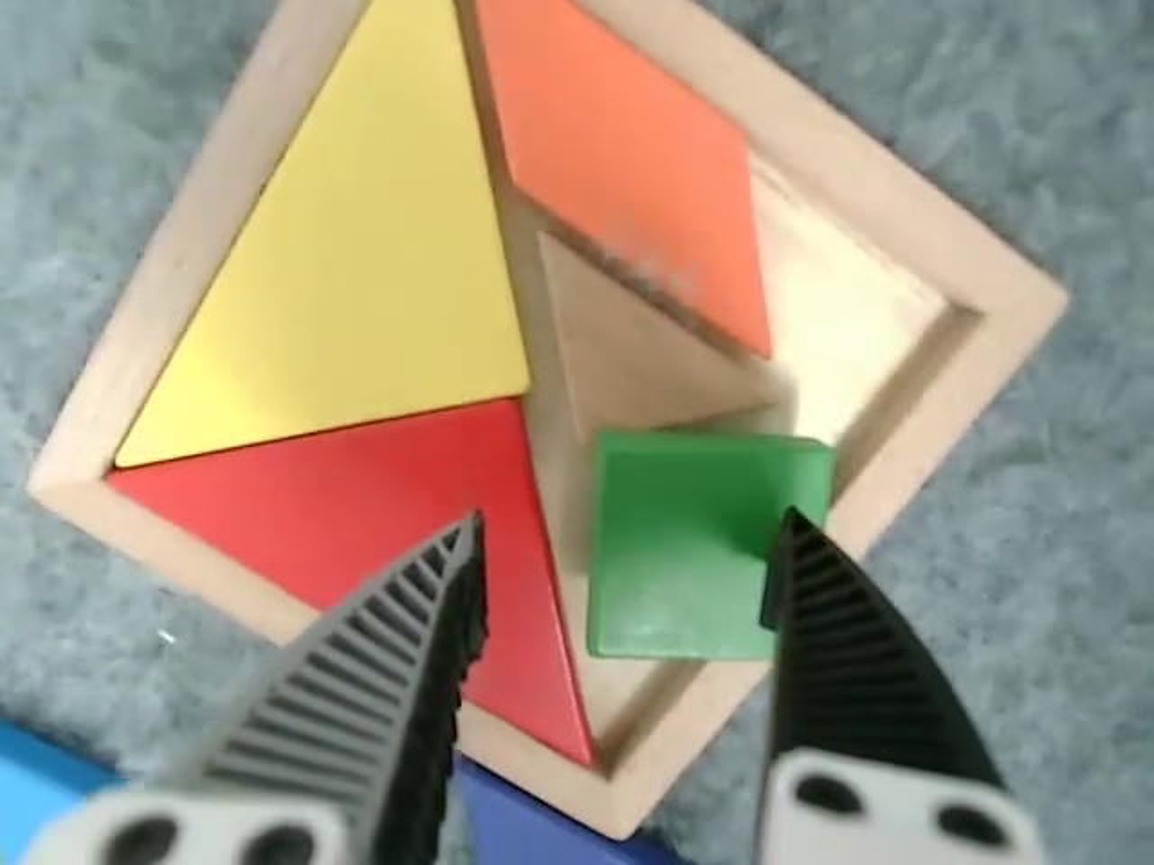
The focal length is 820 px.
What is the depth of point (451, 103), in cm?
10.5
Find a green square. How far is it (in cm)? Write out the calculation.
Location: (695, 550)
Endpoints: (707, 660), (714, 435)
Size in the image = sqrt((714 - 707)**2 + (660 - 435)**2) = 225 px
Actual size ~ 3.4 cm
Distance = focal length * actual size / size in the image = 820 * 3.4 / 225 = 12.4 cm
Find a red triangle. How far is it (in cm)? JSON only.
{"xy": [379, 505], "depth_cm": 12.7}
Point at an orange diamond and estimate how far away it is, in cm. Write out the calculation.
Location: (622, 155)
Endpoints: (582, 232), (689, 89)
Size in the image = sqrt((689 - 582)**2 + (232 - 89)**2) = 179 px
Actual size ~ 2.3 cm
Distance = focal length * actual size / size in the image = 820 * 2.3 / 179 = 10.5 cm
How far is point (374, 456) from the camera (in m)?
0.12
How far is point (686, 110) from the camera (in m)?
0.11
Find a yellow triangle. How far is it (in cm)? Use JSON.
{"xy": [352, 289], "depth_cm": 11.6}
